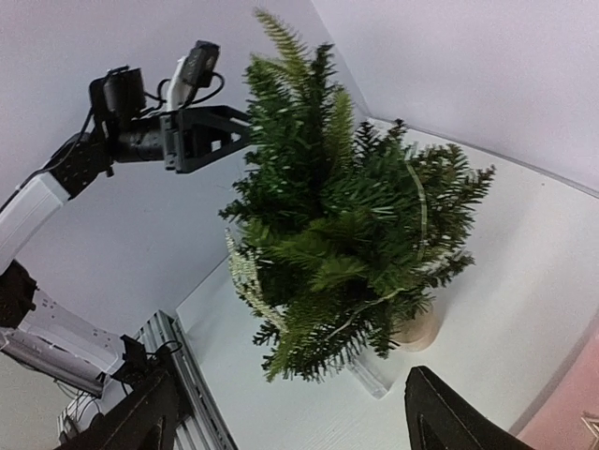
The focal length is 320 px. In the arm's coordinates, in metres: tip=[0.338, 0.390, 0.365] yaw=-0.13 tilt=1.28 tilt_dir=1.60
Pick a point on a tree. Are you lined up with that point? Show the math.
Tree: pixel (347, 215)
Going straight down, the gripper lands at: (432, 440)
Offset right in the image ≈ 0.018 m (measured in the arm's xy plane; from this camera angle, the point appears left of the landing spot)
Offset up in the image ≈ 0.102 m
Image right, in the arm's axes = (cos(yaw), sin(yaw)) = (cos(-0.13), sin(-0.13)) = (0.992, -0.130)
Image up, in the arm's axes = (-sin(yaw), cos(yaw)) = (0.130, 0.992)
Move = offset right × image right + offset up × image up = 0.018 × (0.992, -0.130) + 0.102 × (0.130, 0.992) = (0.031, 0.099) m
New position = tip + move = (0.338, 0.390) + (0.031, 0.099) = (0.369, 0.489) m
Length of the move = √(0.031² + 0.099²) = 0.104 m
Lined up (within 0.02 m)? 0.104 ≥ 0.02, so no
